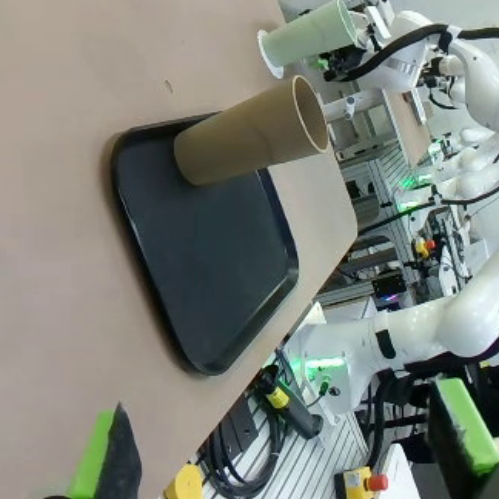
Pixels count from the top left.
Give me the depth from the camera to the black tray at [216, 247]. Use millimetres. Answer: 642 millimetres
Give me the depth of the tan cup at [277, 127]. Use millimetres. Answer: 550 millimetres
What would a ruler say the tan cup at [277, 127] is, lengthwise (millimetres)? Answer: 169 millimetres
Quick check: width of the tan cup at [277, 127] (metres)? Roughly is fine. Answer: 0.07 metres
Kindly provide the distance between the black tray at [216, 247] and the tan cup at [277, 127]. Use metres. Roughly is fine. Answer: 0.17 metres
